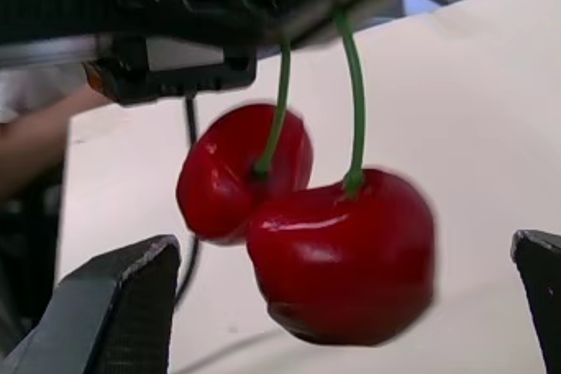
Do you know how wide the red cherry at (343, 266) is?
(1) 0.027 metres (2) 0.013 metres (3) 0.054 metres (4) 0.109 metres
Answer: (1)
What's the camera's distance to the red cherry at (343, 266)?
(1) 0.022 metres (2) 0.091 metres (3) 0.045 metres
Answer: (2)
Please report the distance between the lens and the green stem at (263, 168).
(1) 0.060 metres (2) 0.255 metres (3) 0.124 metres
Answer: (3)
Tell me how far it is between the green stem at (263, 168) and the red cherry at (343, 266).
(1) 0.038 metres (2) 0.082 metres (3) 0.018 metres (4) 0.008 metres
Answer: (1)
